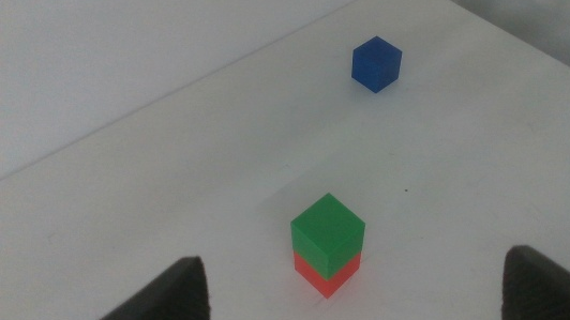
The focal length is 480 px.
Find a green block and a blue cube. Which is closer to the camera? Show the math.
Green block: at (327, 229), depth ≈ 44.0 cm
Blue cube: at (377, 57), depth ≈ 68.9 cm
Comparison: 44.0 < 68.9
Answer: green block
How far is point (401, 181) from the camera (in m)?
0.622
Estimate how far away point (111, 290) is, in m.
0.528
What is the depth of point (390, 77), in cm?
72.2
